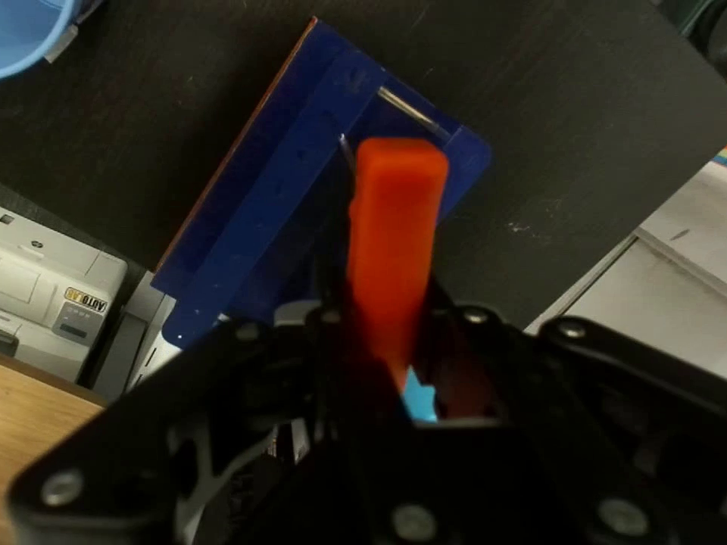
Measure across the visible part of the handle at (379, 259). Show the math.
True size ≈ 2.1 cm
Edges: (348, 255), (431, 267)
Size in the image = √((431 - 348)² + (267 - 255)²) = 84 px
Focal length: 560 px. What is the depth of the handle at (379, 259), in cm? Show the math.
Distance from the camera = focal length · true size / size in the image = 560 · 2.1 / 84 = 14.0 cm
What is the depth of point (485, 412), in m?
0.104
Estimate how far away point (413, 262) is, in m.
0.136
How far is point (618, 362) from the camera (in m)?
0.109
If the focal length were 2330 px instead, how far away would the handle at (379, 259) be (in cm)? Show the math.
Distance from the camera = focal length · true size / size in the image = 2330 · 2.1 / 84 = 58.2 cm
